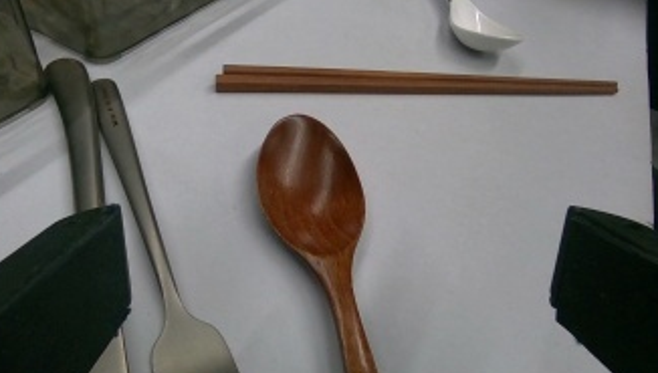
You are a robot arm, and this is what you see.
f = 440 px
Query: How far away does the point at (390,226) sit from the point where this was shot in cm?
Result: 18.1 centimetres
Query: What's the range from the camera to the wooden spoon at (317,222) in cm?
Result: 16.4 centimetres
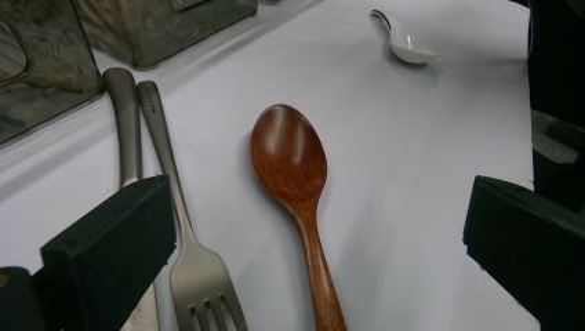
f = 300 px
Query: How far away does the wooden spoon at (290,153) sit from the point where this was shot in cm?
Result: 16.6 centimetres
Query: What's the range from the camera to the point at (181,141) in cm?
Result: 17.6 centimetres
